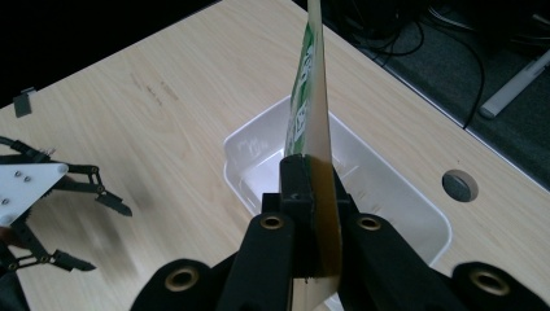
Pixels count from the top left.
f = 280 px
### Checking: how far is the surface at (x=276, y=220) from my camera right now?
approximately 7.2 cm

### Estimate the distance between the camera and the surface at (x=420, y=92).
approximately 132.0 cm

### i need the depth for the surface at (x=415, y=16)
approximately 151.0 cm

